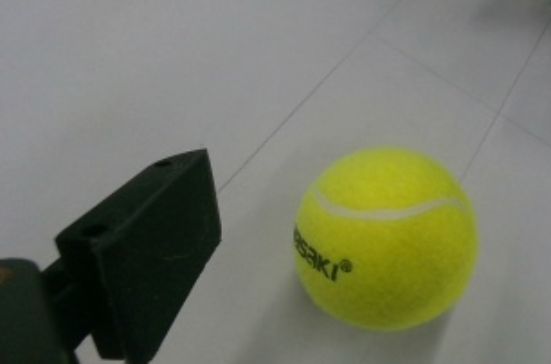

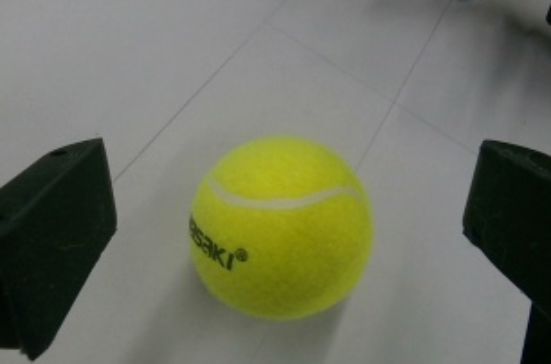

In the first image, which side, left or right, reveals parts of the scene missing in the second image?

Left

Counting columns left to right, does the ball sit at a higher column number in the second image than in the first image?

No

